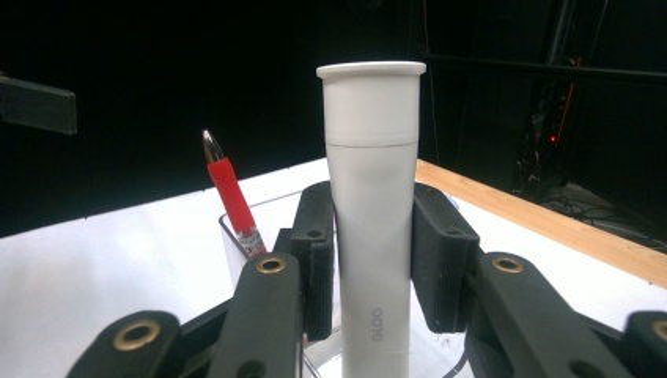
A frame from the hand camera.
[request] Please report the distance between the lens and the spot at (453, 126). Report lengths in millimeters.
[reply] 1509 mm
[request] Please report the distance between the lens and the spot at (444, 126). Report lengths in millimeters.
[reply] 1506 mm
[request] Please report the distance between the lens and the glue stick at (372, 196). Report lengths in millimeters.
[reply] 75 mm
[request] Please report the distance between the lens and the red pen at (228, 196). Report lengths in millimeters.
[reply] 176 mm
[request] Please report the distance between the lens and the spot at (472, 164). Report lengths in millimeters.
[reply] 1543 mm
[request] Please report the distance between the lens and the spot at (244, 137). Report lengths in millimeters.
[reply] 1032 mm
